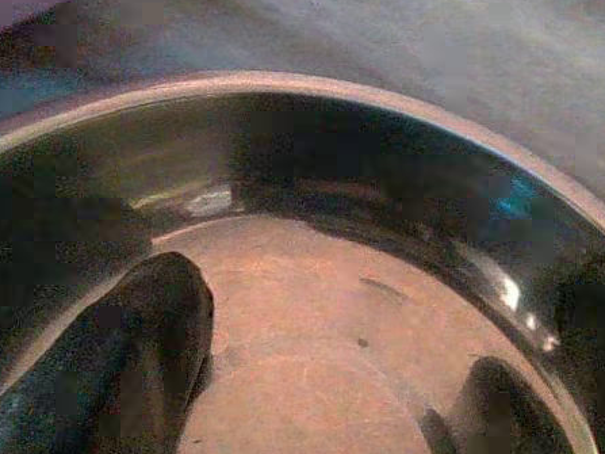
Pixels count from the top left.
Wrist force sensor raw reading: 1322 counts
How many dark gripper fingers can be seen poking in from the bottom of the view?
There are two dark gripper fingers.
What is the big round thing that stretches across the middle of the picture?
It looks like a shiny round metal bowl or pan.
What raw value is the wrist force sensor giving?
The wrist force sensor reads 1322 counts.
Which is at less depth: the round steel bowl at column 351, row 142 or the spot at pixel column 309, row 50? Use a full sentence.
Of the round steel bowl at column 351, row 142 and the spot at pixel column 309, row 50, the lower depth value goes to the round steel bowl at column 351, row 142.
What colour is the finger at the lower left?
Black or very dark grey
